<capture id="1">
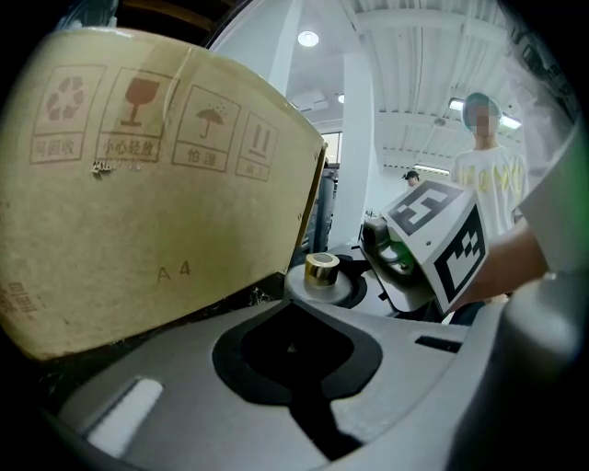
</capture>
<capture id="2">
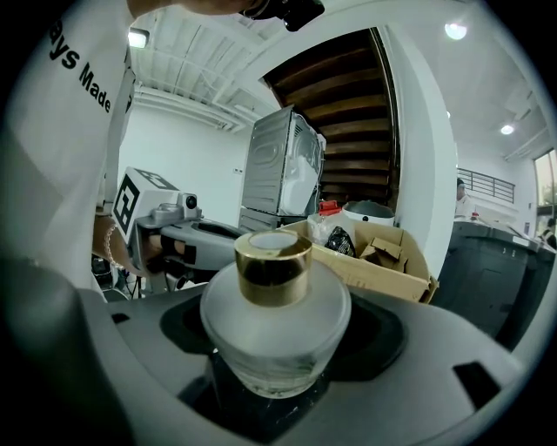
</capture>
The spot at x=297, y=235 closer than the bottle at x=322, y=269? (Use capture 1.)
No
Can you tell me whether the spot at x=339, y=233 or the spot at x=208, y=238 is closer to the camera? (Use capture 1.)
The spot at x=208, y=238
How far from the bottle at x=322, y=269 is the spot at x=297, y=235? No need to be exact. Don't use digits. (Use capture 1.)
Twenty centimetres
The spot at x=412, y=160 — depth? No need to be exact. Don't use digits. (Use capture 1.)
Three hundred twenty-four centimetres
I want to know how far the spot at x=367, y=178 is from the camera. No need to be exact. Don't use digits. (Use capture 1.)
Ninety-six centimetres
